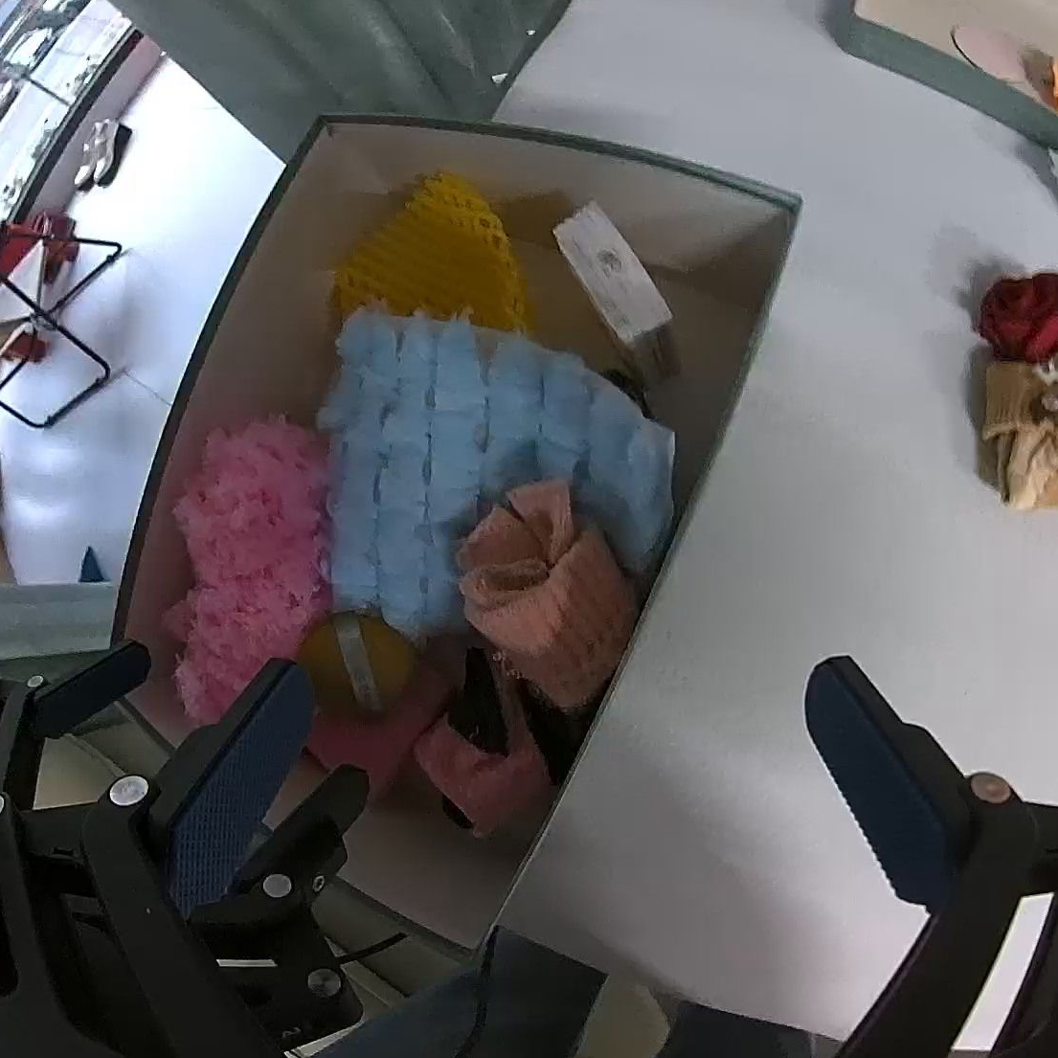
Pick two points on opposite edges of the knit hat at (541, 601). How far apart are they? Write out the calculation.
Real size ~ 4.9 cm
Opposite edges: (487, 638), (611, 555)
Apparent size = sqrt((611 - 487)**2 + (638 - 555)**2) = 149 px
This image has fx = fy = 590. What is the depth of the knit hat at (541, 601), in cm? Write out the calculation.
Distance = focal length * real size / apparent size = 590 * 4.9 / 149 = 19.4 cm
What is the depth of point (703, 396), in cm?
25.1
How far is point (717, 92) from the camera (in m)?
0.266
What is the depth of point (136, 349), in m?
1.093
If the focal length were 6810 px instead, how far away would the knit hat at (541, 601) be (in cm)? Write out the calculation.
Distance = focal length * real size / apparent size = 6810 * 4.9 / 149 = 224.0 cm
